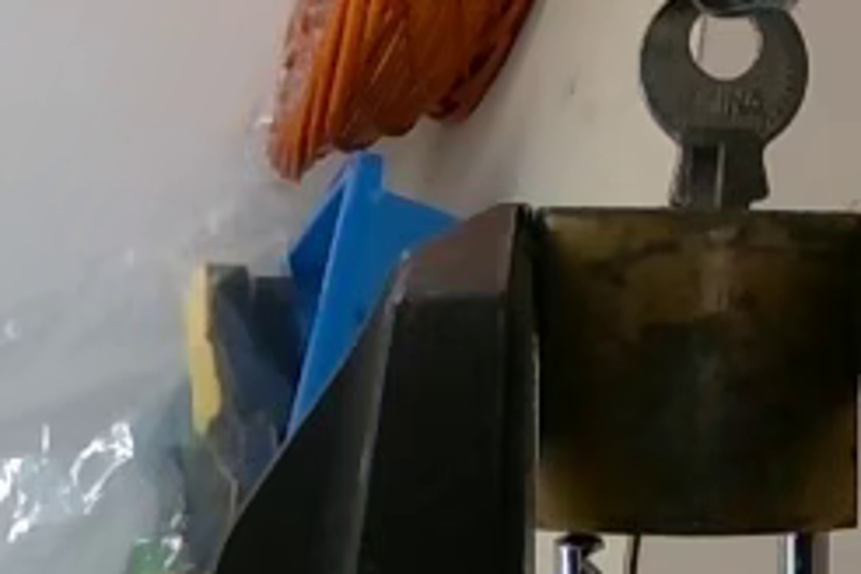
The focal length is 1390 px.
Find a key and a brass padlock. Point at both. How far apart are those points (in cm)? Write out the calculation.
Key: at (722, 99), depth ~ 10.9 cm
Brass padlock: at (694, 372), depth ~ 10.4 cm
Gap in the image plane ~ 2.1 cm
Depth gap = 10.9 - 10.4 = 0.5 cm
Straight-line distance = sqrt(gap in the image plane**2 + depth gap**2) = sqrt(2.1**2 + 0.5**2) = 2.2 cm
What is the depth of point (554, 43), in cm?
48.6
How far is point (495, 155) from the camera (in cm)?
52.2
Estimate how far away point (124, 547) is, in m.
0.496
